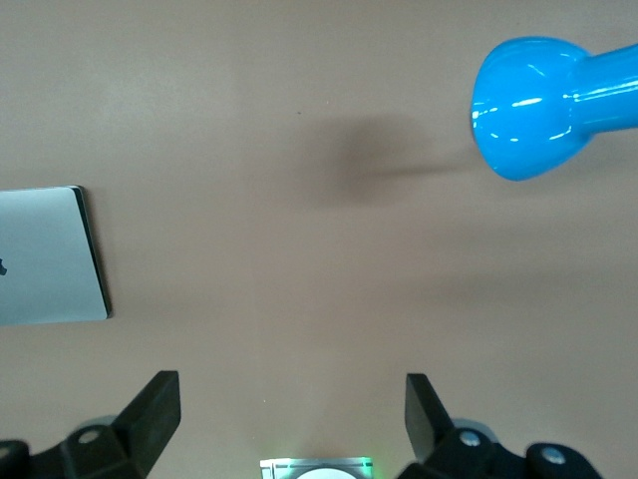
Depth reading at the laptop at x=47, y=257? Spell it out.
fifty-eight centimetres
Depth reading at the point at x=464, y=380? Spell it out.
sixty-four centimetres
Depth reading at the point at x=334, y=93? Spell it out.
fifty-three centimetres
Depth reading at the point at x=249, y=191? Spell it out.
fifty-six centimetres
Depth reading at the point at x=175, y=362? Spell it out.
sixty-three centimetres
